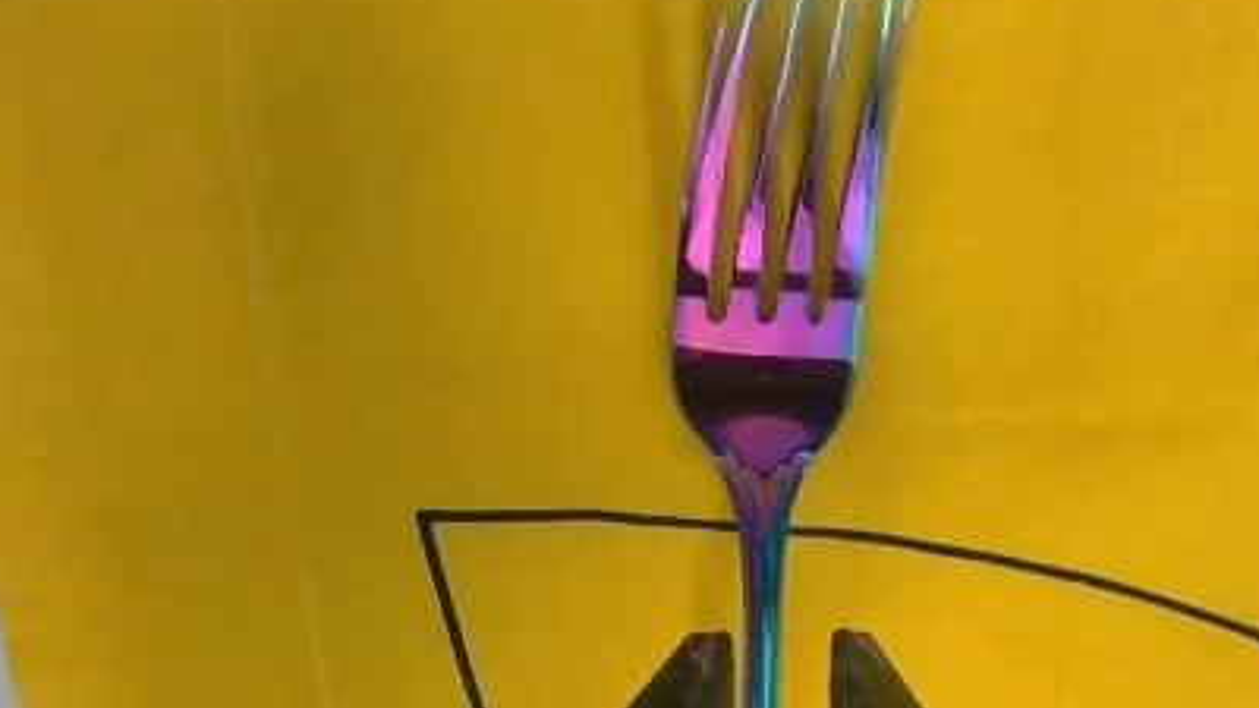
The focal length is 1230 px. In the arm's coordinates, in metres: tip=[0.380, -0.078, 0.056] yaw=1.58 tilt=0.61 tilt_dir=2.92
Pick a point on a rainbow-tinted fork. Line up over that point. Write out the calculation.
Rainbow-tinted fork: pixel (766, 335)
Where the gripper would land: (746, 584)
Error right in the image ≈ 0.003 m
Error up in the image ≈ 0.037 m
Image right, in the arm's axes = (cos(yaw), sin(yaw)) = (cos(1.58), sin(1.58)) = (-0.009, 1.000)
Image up, in the arm's axes = (-sin(yaw), cos(yaw)) = (-1.000, -0.009)
Move = error right × image right + error up × image up = 0.003 × (-0.009, 1.000) + 0.037 × (-1.000, -0.009) = (-0.037, 0.003) m
Target = tip + move = (0.380, -0.078) + (-0.037, 0.003) = (0.343, -0.075) m
Distance to move = √((-0.037)² + 0.003²) = 0.037 m
Already lined up (within 0.02 m)? 0.037 ≥ 0.02, so no
